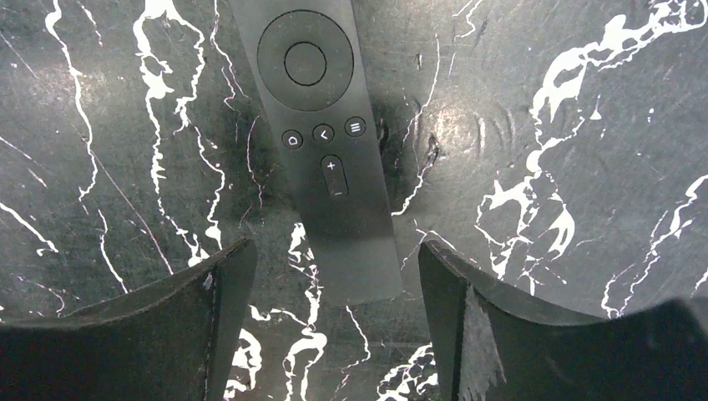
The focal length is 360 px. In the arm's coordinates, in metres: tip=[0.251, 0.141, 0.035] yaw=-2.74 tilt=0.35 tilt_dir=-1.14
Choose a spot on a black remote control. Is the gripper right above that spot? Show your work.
Black remote control: pixel (298, 32)
Where the gripper would land: (336, 231)
Gap right in the image ≈ -0.011 m
Gap up in the image ≈ 0.080 m
Image right, in the arm's axes = (cos(yaw), sin(yaw)) = (cos(-2.74), sin(-2.74)) = (-0.920, -0.391)
Image up, in the arm's axes = (-sin(yaw), cos(yaw)) = (0.391, -0.920)
Move = gap right * image right + gap up * image up = -0.011 * (-0.920, -0.391) + 0.080 * (0.391, -0.920) = (0.041, -0.069) m
Goal = tip + move = (0.251, 0.141) + (0.041, -0.069) = (0.292, 0.072) m
Distance to move = sqrt(0.041^2 + (-0.069)^2) = 0.080 m
Lined up (within 0.02 m)? 0.080 >= 0.02, so no
